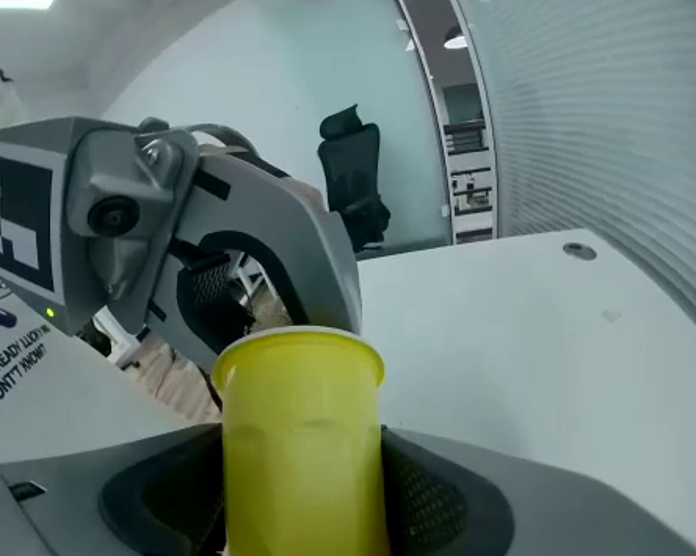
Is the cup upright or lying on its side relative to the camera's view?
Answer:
The cup appears upright in the view.
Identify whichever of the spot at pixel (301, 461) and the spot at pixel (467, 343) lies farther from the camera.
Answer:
the spot at pixel (467, 343)
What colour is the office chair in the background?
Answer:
Black
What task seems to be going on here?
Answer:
A gripper is holding a cup, seemingly to move it or hand it to another gripper.
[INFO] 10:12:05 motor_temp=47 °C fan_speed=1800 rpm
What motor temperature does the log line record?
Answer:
The log line records a motor temperature of 47 °C.
